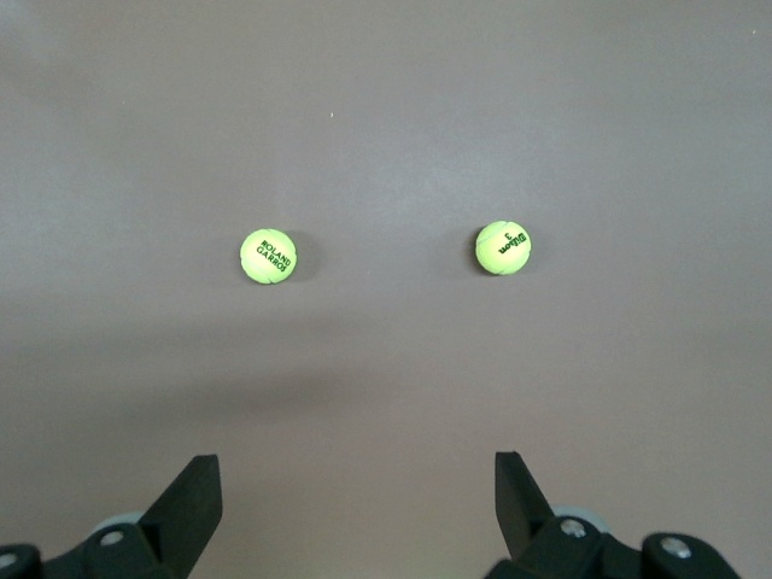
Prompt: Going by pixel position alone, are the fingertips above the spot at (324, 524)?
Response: Yes.

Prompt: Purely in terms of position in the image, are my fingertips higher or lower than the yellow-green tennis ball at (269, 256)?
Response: The fingertips are lower in the image.

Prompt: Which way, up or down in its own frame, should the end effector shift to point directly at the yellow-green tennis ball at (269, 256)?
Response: It's up.

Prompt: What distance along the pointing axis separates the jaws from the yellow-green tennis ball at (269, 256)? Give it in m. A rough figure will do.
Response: Estimated 0.40 m.

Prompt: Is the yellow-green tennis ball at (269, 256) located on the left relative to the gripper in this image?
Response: yes

